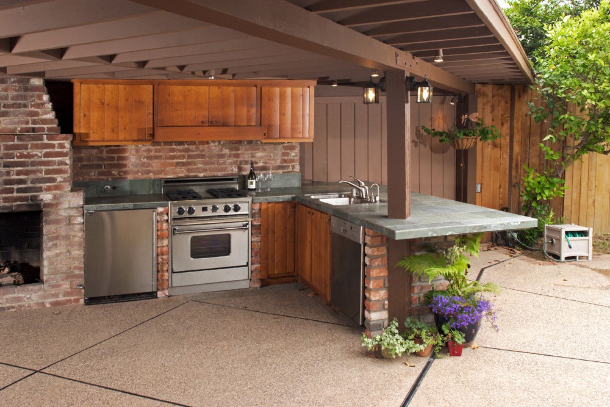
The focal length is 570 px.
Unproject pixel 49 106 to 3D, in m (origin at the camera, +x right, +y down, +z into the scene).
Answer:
(-2.27, -0.86, 5.10)

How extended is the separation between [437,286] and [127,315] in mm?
2653

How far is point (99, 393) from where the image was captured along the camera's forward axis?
3.50 metres

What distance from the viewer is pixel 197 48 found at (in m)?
3.85

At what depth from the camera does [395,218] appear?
14.1 ft

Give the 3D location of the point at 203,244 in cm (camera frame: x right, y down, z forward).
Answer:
(-98, 40, 558)

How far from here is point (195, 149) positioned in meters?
6.17

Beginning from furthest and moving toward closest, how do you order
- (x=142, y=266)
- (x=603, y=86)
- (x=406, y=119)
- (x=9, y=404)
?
(x=603, y=86) → (x=142, y=266) → (x=406, y=119) → (x=9, y=404)

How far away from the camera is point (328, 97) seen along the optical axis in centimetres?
698

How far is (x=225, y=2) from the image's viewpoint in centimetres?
240

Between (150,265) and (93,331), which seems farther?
(150,265)

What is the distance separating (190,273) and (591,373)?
351cm

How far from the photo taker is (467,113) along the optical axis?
24.5 feet

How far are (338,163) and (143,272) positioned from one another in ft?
9.35

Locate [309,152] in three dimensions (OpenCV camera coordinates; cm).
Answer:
(6, -62, 698)

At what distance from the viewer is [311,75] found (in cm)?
606

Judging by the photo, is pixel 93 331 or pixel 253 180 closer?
pixel 93 331

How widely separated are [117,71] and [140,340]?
2.37m

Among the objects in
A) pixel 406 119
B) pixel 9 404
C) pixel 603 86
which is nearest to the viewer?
pixel 9 404

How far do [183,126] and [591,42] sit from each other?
4.59m

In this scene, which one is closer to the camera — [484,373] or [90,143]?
[484,373]

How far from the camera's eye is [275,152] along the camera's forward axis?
6504 millimetres

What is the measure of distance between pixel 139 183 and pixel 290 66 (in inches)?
82.9
